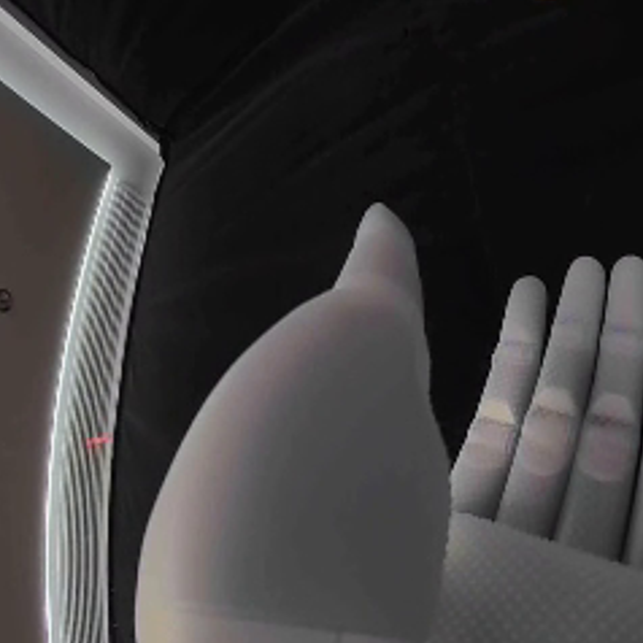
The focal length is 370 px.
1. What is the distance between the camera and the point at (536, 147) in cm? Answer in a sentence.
It's 52.3 cm away.
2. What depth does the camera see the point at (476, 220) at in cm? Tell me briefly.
57.2 cm or so.
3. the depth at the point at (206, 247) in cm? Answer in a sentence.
I'd estimate 117.0 cm.
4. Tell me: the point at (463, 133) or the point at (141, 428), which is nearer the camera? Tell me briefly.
The point at (463, 133).
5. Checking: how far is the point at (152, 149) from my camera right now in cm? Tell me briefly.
Roughly 160.8 cm from the viewpoint.
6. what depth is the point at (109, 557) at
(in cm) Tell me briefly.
Roughly 118.7 cm from the viewpoint.
